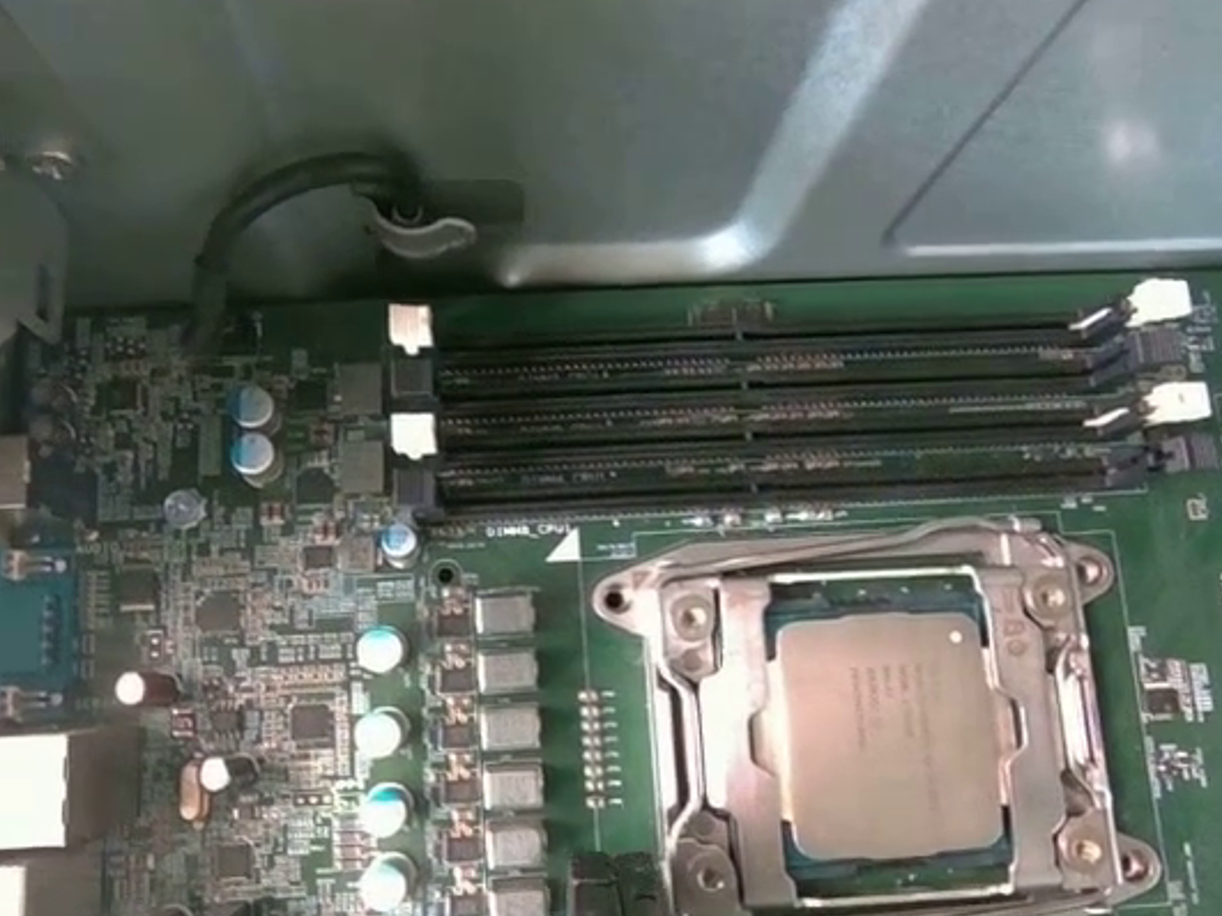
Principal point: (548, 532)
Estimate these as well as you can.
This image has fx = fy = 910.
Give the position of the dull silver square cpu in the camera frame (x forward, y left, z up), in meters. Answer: [0.164, -0.062, -0.038]
